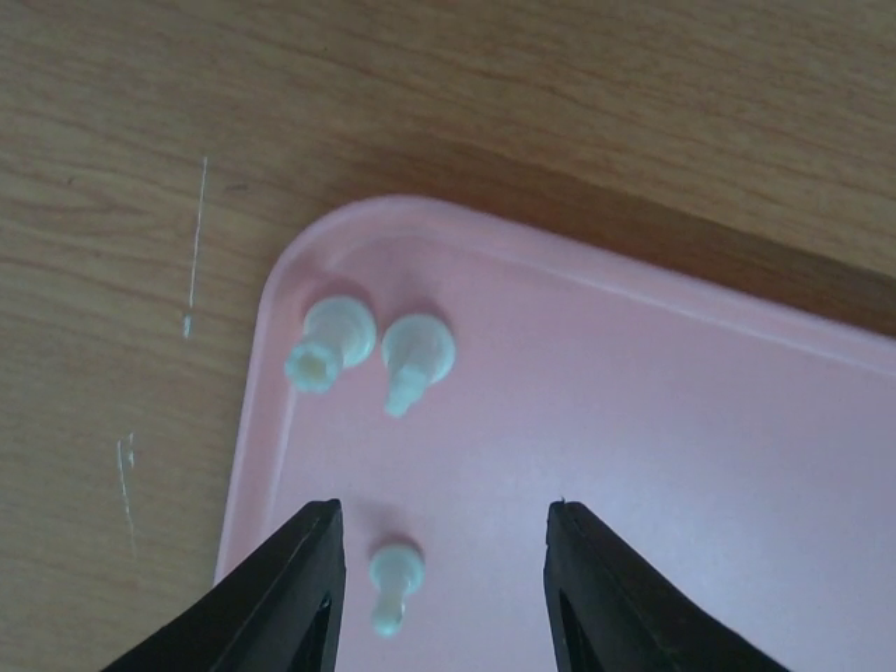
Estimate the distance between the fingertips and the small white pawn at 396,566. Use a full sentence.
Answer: Right now, the small white pawn at 396,566 is 6.6 cm from the gripper tips.
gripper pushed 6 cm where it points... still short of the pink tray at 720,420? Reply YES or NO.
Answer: NO.
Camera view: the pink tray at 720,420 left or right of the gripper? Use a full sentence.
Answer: Relative to the gripper, the pink tray at 720,420 is on the right.
